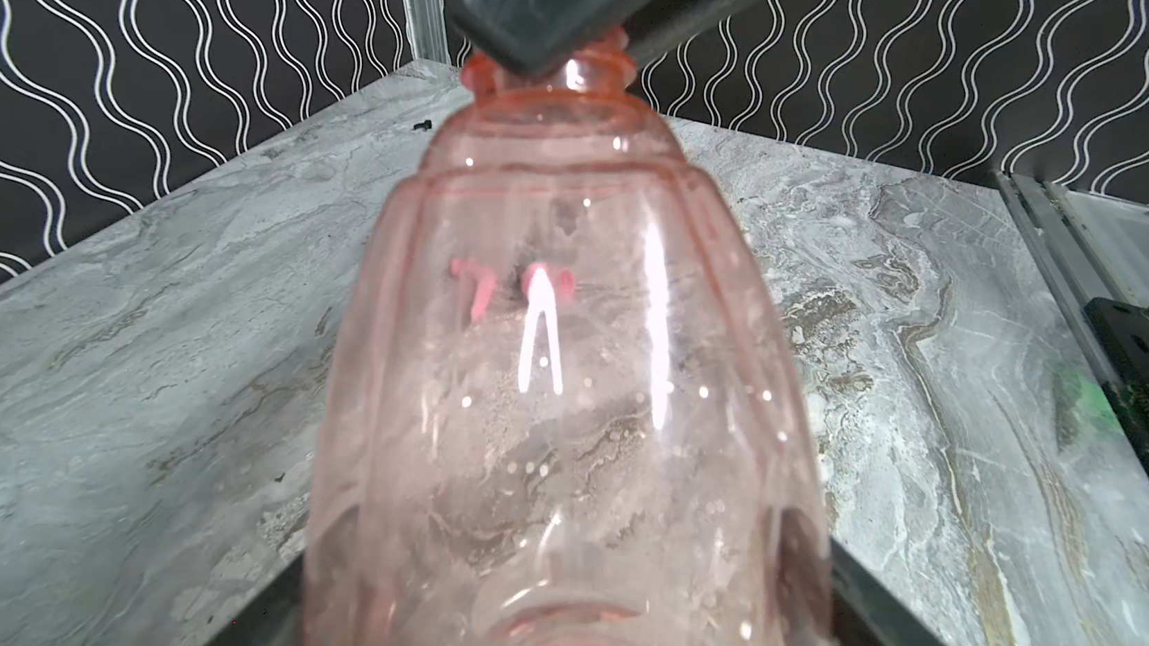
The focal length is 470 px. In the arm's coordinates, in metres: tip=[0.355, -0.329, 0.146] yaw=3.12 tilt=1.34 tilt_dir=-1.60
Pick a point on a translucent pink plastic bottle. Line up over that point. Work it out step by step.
Translucent pink plastic bottle: at (630, 426)
Going straight down, the gripper lands at: (582, 535)
Error right in the image ≈ 0.005 m
Error up in the image ≈ -0.002 m
Image right, in the arm's axes = (cos(yaw), sin(yaw)) = (cos(3.12), sin(3.12)) = (-1.000, 0.022)
Image up, in the arm's axes = (-sin(yaw), cos(yaw)) = (-0.022, -1.000)
Move = error right · image right + error up · image up = 0.005 · (-1.000, 0.022) + (-0.002) · (-0.022, -1.000) = (-0.005, 0.002) m
Goal = tip + move = (0.355, -0.329) + (-0.005, 0.002) = (0.350, -0.327) m
Length of the move = √((-0.005)² + 0.002²) = 0.005 m
Already lined up (within 0.02 m)? 0.005 < 0.02, so yes
